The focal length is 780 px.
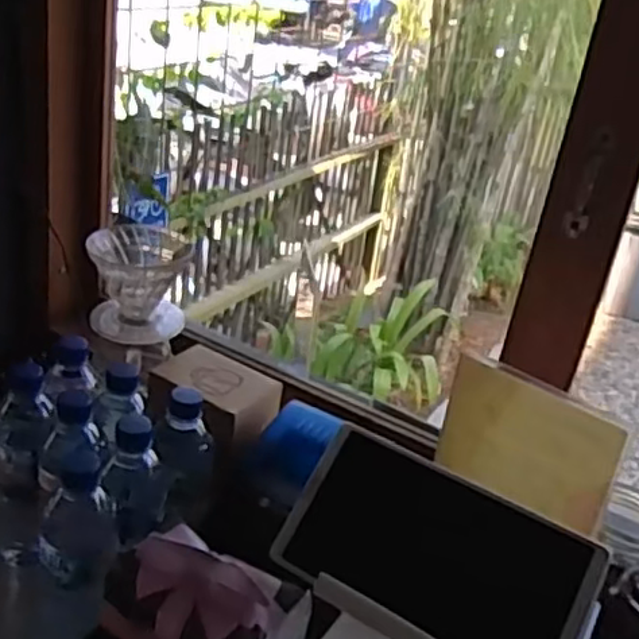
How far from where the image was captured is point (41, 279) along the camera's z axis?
41.82 inches

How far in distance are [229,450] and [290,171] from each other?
7.242 feet

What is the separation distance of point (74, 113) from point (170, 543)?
0.618 metres

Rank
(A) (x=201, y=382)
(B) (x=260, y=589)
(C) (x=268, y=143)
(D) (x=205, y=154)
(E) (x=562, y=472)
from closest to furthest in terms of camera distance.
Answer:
(B) (x=260, y=589) < (E) (x=562, y=472) < (A) (x=201, y=382) < (D) (x=205, y=154) < (C) (x=268, y=143)

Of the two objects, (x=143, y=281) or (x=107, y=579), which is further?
(x=143, y=281)

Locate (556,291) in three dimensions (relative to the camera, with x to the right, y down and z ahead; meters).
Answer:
(0.229, -0.029, 0.797)

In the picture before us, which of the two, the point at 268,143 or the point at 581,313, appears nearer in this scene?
the point at 581,313

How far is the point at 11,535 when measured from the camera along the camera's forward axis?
79.8cm

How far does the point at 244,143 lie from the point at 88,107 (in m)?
1.608

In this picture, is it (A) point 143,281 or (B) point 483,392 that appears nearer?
(B) point 483,392

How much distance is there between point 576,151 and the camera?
2.425ft

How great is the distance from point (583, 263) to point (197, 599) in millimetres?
474

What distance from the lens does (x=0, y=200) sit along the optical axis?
0.956m

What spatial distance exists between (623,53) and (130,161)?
74.8cm

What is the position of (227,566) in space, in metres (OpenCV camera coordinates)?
(-0.074, 0.192, 0.613)

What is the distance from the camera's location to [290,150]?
2.817 metres

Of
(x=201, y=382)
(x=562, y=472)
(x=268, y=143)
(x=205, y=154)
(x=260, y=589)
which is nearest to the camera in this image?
(x=260, y=589)

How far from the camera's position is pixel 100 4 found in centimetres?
94.5

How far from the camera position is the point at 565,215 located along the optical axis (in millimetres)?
769

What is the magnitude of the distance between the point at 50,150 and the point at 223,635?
67.6 centimetres

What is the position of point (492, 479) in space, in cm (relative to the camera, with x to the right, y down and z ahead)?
(14.8, 13.8, 71.2)

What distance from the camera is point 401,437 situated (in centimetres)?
100.0

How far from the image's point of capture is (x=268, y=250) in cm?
294.0
